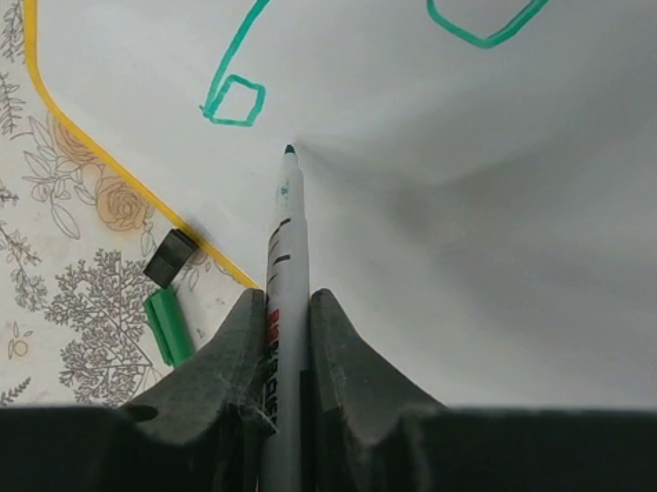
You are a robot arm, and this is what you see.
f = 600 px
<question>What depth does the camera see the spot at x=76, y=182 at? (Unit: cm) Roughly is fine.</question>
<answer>~28 cm.</answer>
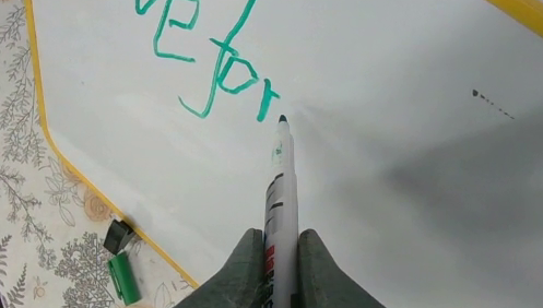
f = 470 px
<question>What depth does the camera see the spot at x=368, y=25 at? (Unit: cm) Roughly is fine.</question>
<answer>~16 cm.</answer>
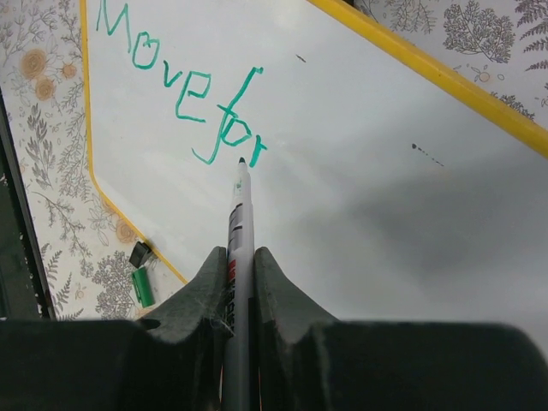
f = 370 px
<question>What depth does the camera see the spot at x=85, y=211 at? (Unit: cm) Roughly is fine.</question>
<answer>~41 cm.</answer>
